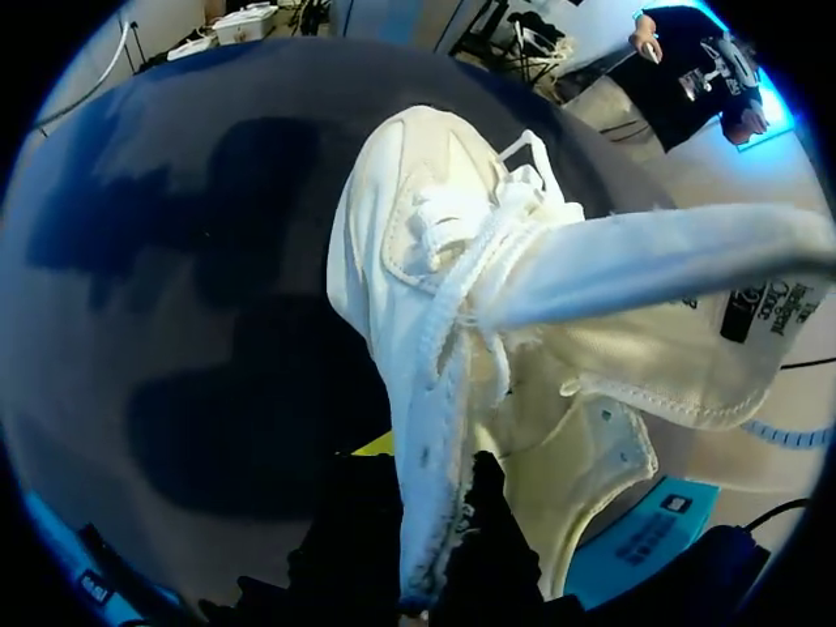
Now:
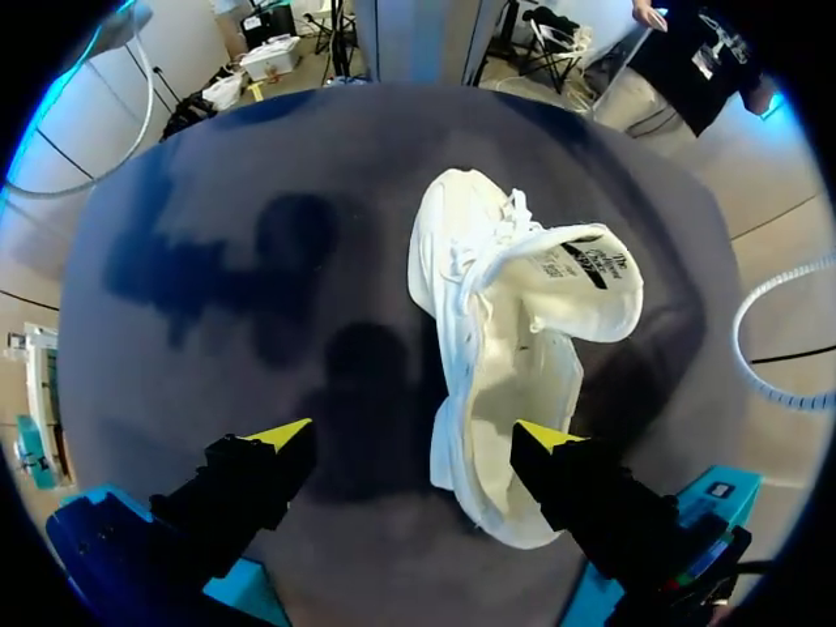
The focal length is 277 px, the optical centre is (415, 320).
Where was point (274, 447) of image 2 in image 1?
on the gripper
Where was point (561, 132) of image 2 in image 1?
[531, 115]
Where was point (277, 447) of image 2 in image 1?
on the gripper
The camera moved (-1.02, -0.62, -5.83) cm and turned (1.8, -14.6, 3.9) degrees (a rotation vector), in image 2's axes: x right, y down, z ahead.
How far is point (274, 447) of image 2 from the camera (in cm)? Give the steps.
In image 1: it moves with the camera, so can't triangulate
Depth by eye ≈ 7.2 cm
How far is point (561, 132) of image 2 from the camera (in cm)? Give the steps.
In image 1: (531, 115)
Lens distortion: too large to triangulate
Depth by eye ≈ 29.4 cm
